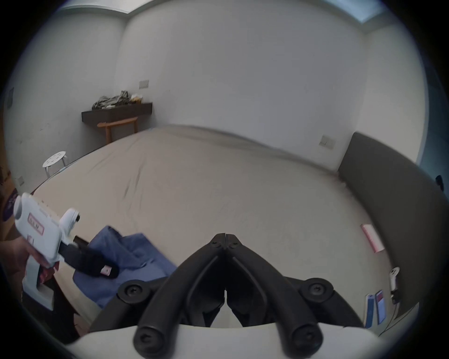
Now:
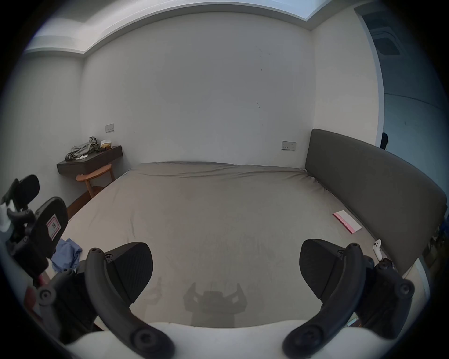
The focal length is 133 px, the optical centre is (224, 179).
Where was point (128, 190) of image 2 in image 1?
[147, 142]
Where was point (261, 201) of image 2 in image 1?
[292, 187]
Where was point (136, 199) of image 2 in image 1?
[153, 152]
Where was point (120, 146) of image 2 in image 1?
[151, 103]
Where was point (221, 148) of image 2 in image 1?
[257, 125]
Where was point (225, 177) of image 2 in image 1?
[256, 154]
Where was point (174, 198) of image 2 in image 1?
[195, 158]
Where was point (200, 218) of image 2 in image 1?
[221, 185]
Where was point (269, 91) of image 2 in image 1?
[318, 80]
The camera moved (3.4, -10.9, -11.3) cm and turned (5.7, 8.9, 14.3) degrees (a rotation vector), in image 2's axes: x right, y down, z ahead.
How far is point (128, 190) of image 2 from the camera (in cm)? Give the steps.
Match in image 1: (147, 142)
Lens distortion: too large to triangulate
Depth ≈ 86.0 cm
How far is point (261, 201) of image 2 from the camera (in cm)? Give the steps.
Match in image 1: (292, 187)
Lens distortion: too large to triangulate
Depth ≈ 82.8 cm
